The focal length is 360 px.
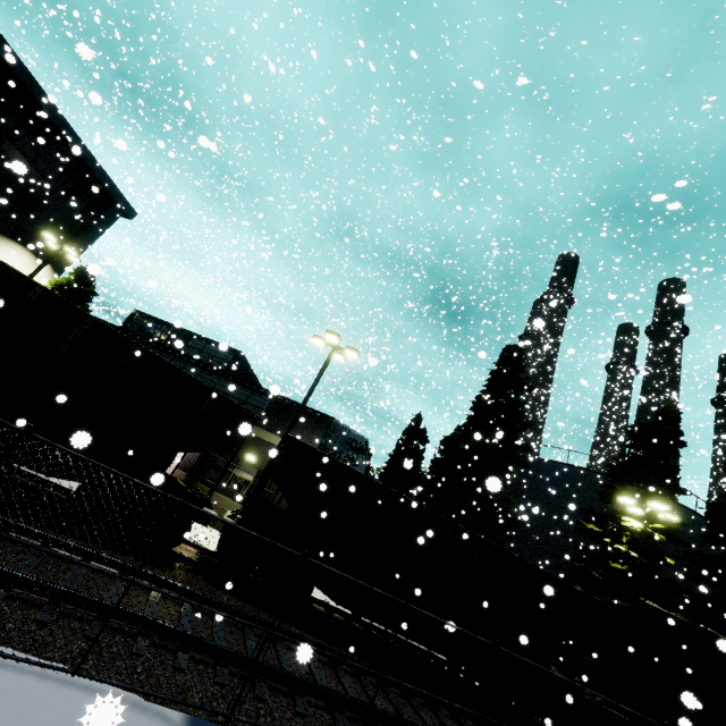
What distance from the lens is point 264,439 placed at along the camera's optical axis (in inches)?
812

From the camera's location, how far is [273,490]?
19391 mm

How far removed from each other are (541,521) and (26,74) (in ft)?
133

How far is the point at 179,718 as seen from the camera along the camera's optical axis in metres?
4.67

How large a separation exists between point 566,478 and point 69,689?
28.5 metres

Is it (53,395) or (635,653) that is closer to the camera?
(53,395)

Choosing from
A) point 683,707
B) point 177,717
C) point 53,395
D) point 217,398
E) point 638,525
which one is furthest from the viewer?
point 638,525

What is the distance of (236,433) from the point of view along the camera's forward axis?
10.6 metres

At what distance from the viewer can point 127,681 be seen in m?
4.64

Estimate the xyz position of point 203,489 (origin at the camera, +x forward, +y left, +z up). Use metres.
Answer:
(19.59, 8.60, -6.83)

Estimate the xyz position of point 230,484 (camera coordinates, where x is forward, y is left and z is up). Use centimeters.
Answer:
(1972, 718, -662)

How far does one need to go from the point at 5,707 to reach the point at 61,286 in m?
24.8

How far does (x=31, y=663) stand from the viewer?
403 centimetres

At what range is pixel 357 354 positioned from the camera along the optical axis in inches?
683

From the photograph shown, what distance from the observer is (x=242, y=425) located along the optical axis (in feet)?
11.1

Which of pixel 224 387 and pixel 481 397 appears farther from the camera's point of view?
pixel 481 397

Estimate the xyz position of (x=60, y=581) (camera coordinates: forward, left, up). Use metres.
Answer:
(6.01, 5.01, -3.62)

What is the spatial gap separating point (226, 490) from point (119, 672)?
1558 cm

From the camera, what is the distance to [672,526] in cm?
1894

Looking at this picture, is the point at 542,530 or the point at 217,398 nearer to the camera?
the point at 217,398

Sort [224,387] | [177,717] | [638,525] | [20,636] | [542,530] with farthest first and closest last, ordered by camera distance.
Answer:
[542,530]
[224,387]
[638,525]
[177,717]
[20,636]

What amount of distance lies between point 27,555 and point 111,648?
2.76 metres

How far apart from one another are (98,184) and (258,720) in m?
31.1
